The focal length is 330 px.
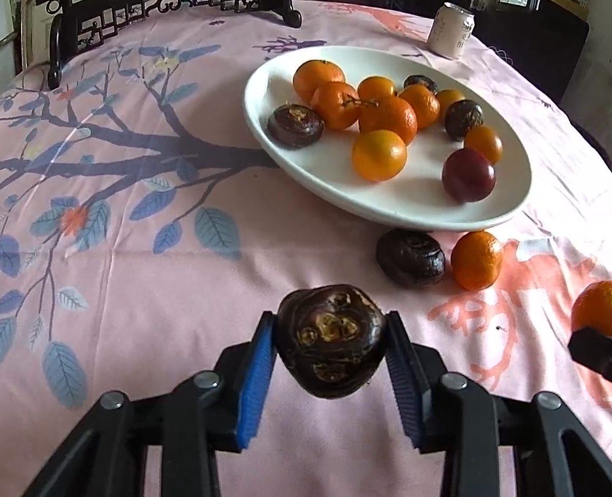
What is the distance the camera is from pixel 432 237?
0.196 metres

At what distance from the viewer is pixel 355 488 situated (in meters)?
0.124

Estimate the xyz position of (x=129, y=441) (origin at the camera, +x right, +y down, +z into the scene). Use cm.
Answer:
(-4.5, 4.8, 6.2)

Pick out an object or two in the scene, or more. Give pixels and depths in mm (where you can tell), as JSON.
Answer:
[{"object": "loose mandarin", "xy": [477, 259], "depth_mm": 174}, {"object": "drink can", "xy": [451, 31], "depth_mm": 392}, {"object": "dark brown water chestnut", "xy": [331, 339]}, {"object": "red plum", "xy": [468, 175], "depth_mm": 203}, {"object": "white oval plate", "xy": [329, 175]}]

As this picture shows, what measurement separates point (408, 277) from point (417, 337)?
0.036 m

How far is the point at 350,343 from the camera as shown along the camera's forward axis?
10.5 cm

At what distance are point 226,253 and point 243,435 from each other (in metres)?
0.132

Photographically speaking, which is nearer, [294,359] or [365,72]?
[294,359]

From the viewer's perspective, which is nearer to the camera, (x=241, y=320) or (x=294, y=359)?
(x=294, y=359)

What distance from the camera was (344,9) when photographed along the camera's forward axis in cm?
52.1

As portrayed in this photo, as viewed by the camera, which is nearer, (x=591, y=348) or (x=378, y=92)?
(x=591, y=348)

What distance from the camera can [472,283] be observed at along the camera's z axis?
0.180 metres

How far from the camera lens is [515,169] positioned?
0.779ft

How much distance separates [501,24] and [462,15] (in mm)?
2164

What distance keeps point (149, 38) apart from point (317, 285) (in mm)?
434

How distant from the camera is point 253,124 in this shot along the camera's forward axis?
202mm

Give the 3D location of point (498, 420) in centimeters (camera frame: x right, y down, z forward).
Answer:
(4.8, 4.5, 6.4)

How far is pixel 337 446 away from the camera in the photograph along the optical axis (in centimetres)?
13.7
